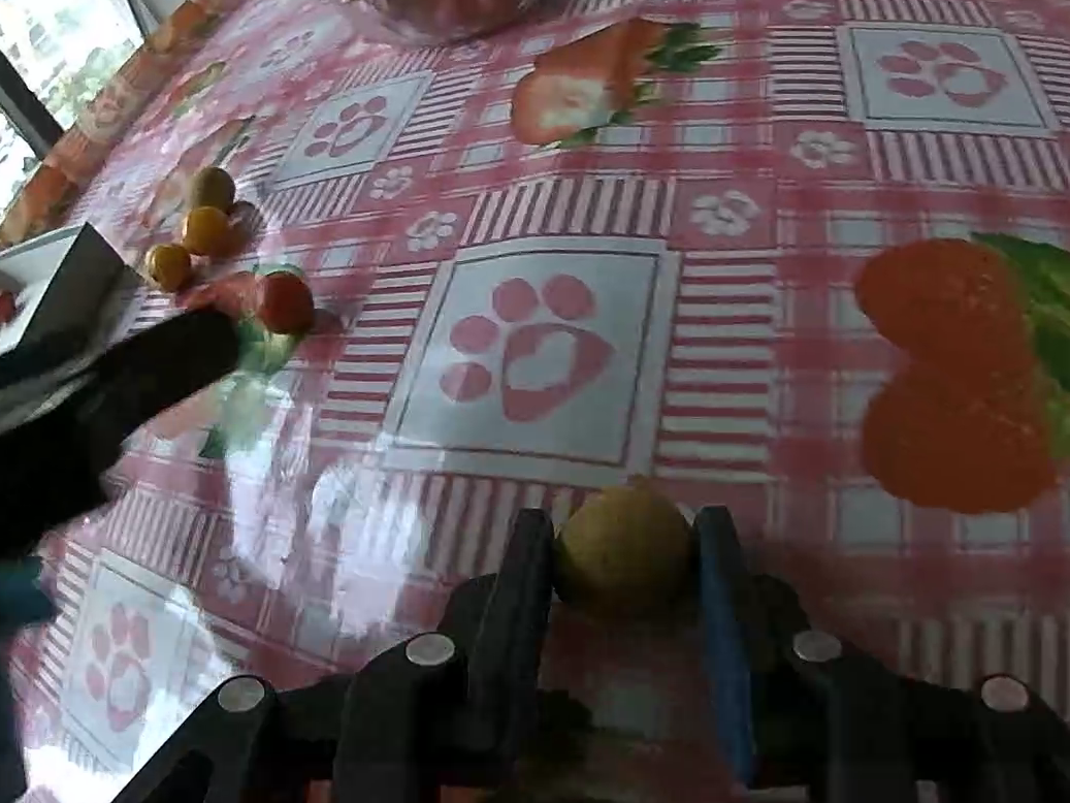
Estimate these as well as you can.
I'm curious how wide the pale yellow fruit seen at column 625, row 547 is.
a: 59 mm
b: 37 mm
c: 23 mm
c
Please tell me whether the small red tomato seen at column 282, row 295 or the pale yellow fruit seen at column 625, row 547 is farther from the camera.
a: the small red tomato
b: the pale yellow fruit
a
